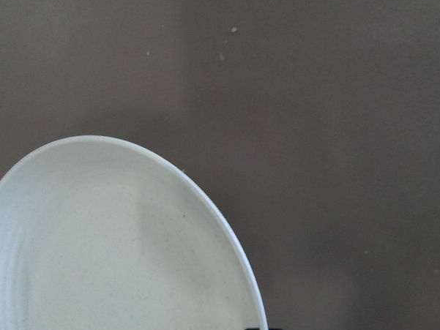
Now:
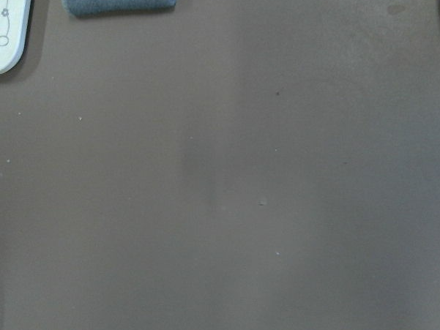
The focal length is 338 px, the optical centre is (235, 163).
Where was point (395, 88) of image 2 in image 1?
out of view
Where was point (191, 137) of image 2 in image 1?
out of view
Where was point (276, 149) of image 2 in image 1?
out of view
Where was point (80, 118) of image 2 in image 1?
out of view
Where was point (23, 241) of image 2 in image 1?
[293, 163]
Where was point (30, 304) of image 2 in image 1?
[326, 275]
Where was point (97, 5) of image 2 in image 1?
out of view
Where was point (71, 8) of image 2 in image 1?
out of view
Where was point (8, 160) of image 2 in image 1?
[235, 27]
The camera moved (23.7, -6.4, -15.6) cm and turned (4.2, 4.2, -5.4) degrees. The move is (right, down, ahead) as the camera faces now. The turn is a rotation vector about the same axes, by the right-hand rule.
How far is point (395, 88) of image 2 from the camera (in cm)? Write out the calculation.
In image 1: out of view, so can't triangulate
Estimated depth ≈ 26.6 cm
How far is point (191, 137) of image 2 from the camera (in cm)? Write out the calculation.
In image 1: out of view, so can't triangulate
Estimated depth ≈ 30.9 cm
